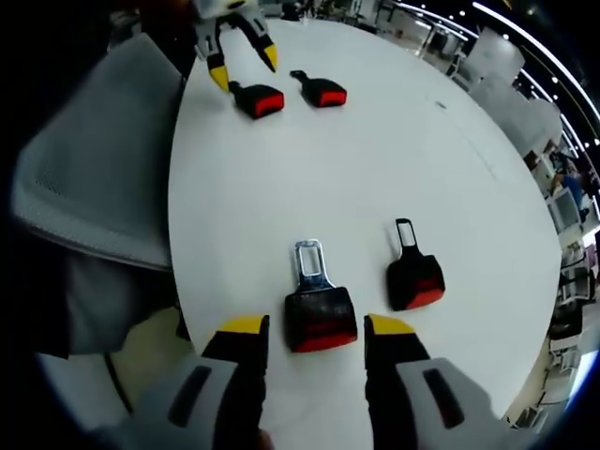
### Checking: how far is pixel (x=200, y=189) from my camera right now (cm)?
18.5 centimeters

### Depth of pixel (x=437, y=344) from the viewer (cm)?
14.8 centimeters

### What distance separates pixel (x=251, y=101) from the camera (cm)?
21.3 centimeters

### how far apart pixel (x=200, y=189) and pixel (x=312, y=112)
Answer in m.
0.189 meters

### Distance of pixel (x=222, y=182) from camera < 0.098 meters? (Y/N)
N

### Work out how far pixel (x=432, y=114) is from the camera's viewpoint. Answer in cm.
32.6 centimeters

